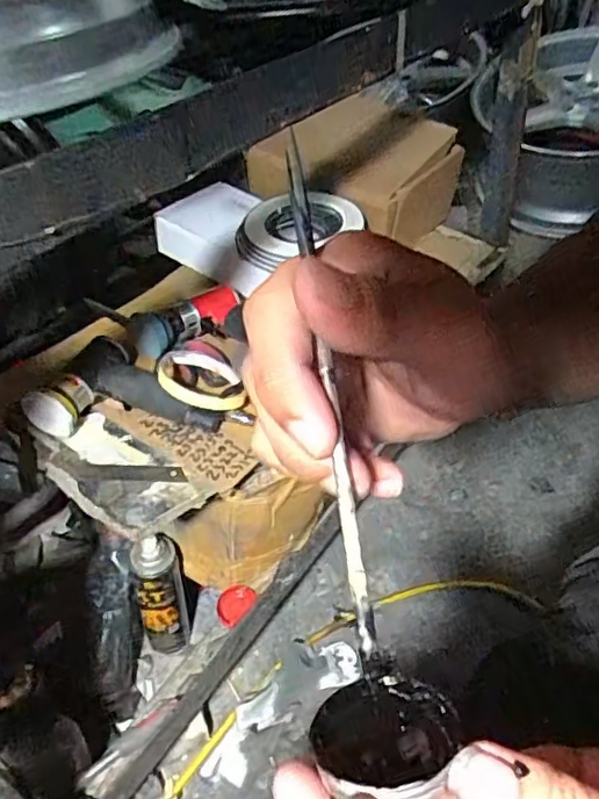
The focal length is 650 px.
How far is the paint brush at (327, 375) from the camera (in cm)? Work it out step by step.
Edges: (288, 128), (380, 678)
Real size across the line of sight ≈ 16.2 cm
Size in pixels = √((380 - 288)² + (678 - 128)²) = 558 px
Depth = focal length × real size / size in pixels = 650 × 16.2 / 558 = 18.9 cm
